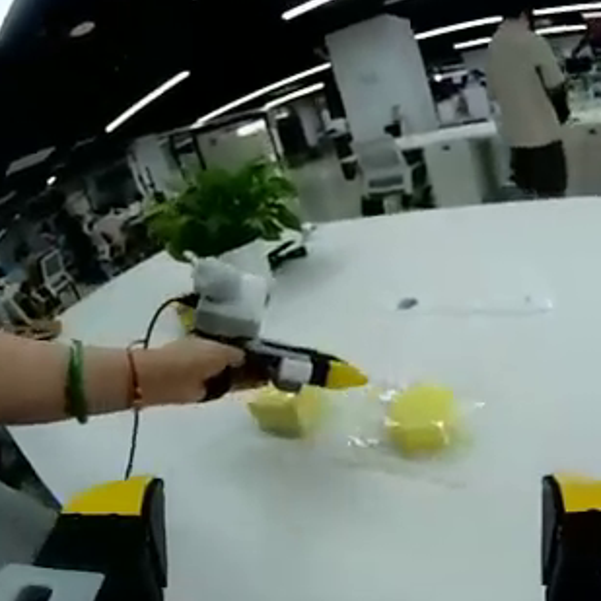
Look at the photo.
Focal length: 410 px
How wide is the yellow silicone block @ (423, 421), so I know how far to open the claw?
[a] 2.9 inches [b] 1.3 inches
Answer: [a] 2.9 inches
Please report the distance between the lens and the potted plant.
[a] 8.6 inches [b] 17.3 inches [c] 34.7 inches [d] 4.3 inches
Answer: [c] 34.7 inches
